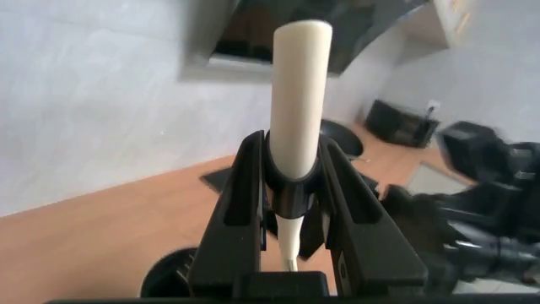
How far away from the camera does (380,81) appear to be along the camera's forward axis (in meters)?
2.071

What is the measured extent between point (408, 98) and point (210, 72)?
6.073 feet

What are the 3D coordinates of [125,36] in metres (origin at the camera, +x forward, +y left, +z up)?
(0.555, 0.293, 0.240)

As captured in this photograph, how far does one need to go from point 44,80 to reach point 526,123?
8.207ft

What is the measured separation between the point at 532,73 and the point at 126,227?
7.902 ft

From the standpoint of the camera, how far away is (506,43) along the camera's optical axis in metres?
1.762

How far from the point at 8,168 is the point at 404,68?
7.597 feet

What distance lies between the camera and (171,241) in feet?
1.985

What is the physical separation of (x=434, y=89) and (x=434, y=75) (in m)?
0.104

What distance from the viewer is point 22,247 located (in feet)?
1.577

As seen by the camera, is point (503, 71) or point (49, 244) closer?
point (49, 244)

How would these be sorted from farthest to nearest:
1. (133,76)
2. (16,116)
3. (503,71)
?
(503,71), (133,76), (16,116)

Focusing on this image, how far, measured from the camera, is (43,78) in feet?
1.586

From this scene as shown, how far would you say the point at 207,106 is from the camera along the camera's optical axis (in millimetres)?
859

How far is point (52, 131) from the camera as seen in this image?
0.540m

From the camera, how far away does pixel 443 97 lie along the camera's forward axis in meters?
2.006

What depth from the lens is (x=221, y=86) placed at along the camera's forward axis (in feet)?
2.828

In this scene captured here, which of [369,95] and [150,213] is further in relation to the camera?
[369,95]

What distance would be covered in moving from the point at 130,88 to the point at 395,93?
205.9 centimetres

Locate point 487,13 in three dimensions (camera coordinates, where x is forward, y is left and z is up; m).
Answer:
(1.775, -1.447, 0.923)

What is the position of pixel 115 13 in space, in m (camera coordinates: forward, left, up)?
(0.520, 0.294, 0.269)

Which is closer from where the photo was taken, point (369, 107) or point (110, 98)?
point (110, 98)

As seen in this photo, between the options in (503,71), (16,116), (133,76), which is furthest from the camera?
(503,71)
